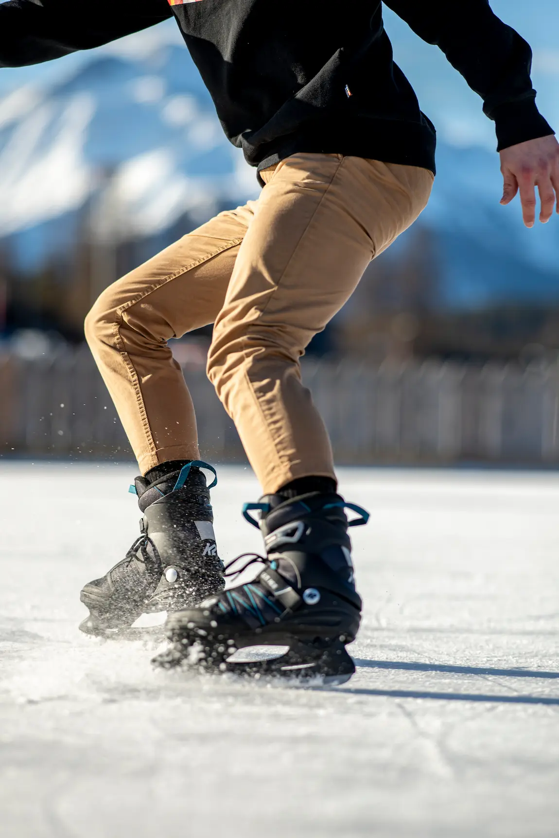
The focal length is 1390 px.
Input: What's the camera depth reading for the skate blade seen at (x=262, y=662)? I need it in feet. Just the number.
Output: 6.6
Input: What's the camera depth reading for the surface at (x=199, y=661)? I need it in feet. Just the number.
Output: 6.6
Input: What's the camera depth reading for the black sock seen at (x=308, y=486)? I need it in feet. Just the number.
Output: 6.7
